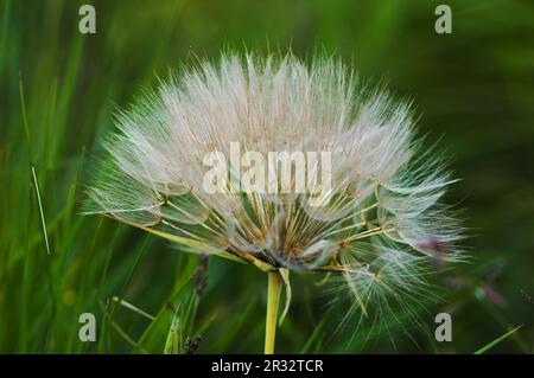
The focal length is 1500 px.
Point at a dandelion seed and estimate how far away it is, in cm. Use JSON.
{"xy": [286, 228], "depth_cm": 31.7}
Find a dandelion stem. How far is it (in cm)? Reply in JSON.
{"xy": [272, 309], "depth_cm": 31.2}
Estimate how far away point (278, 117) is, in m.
0.329
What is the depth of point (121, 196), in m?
0.334
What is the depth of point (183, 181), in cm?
33.1
